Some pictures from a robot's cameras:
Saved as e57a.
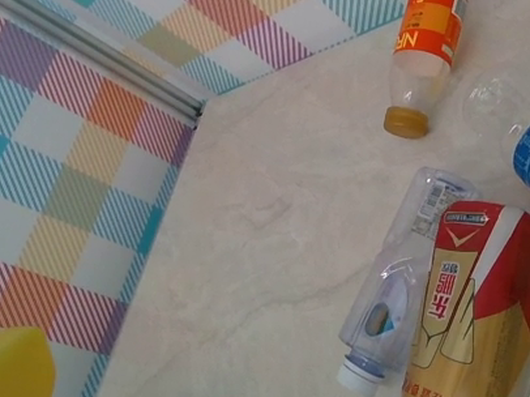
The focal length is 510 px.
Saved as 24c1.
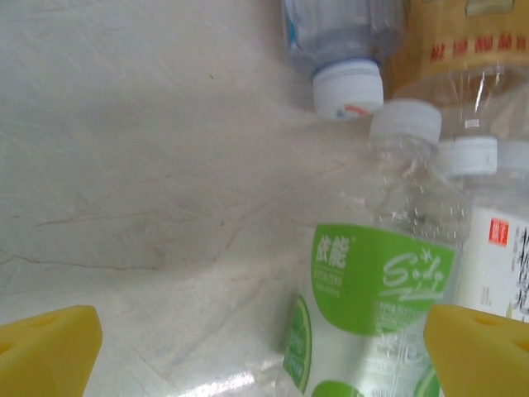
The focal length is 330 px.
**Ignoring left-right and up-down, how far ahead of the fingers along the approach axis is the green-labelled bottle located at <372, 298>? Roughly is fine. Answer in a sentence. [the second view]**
The along-axis distance from the fingertips to the green-labelled bottle located at <372, 298> works out to 1 in.

